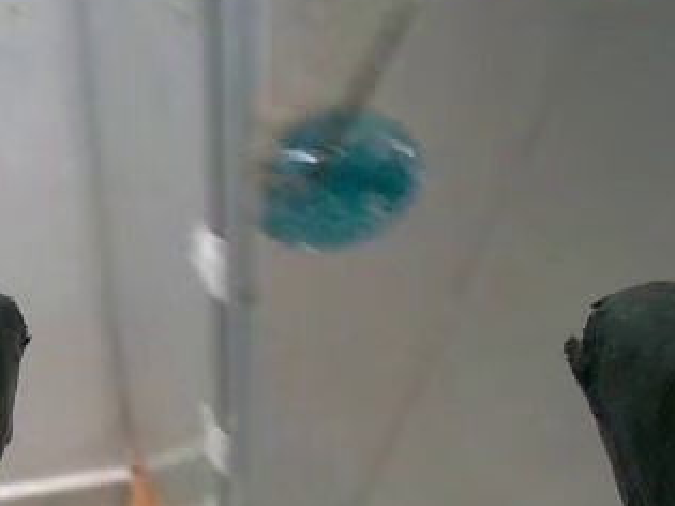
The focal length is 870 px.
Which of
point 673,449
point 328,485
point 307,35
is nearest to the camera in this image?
point 673,449

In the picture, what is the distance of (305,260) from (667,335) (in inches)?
11.58

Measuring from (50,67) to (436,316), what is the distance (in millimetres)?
520

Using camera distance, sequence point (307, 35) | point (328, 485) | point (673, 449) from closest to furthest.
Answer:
1. point (673, 449)
2. point (307, 35)
3. point (328, 485)

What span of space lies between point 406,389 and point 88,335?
1.916ft

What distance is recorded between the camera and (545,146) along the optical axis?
398 mm

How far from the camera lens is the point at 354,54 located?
33.7 centimetres

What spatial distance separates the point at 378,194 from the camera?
1.233 ft

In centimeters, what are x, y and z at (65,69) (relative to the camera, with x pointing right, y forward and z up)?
(-25.8, 79.1, 17.3)

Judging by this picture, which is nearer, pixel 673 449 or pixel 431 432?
pixel 673 449

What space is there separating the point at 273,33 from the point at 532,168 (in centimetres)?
14.5

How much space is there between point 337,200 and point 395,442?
0.531 feet

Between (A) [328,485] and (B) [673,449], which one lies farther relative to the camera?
(A) [328,485]

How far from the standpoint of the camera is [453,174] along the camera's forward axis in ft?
1.27

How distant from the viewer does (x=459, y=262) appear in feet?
1.36

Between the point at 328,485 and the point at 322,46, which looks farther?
the point at 328,485

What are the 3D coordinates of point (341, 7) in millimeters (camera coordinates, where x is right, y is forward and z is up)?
(1, 324, 92)

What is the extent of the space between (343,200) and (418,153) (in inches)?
1.47

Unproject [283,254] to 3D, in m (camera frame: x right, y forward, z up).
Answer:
(-0.024, 0.374, 0.000)

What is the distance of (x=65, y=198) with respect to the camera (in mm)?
855

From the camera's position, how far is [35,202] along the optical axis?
2.773ft

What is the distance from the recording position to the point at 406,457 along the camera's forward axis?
47.8 cm

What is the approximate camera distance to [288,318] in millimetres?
394
